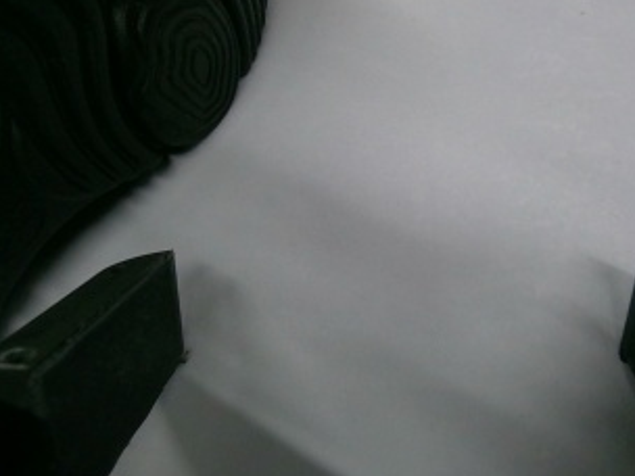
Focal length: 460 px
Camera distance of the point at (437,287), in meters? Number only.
0.11
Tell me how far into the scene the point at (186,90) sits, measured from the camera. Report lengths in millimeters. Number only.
119
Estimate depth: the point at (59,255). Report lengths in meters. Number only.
0.12
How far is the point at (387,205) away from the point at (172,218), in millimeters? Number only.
57
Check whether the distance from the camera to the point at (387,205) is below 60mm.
No.
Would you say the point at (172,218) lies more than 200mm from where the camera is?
No.
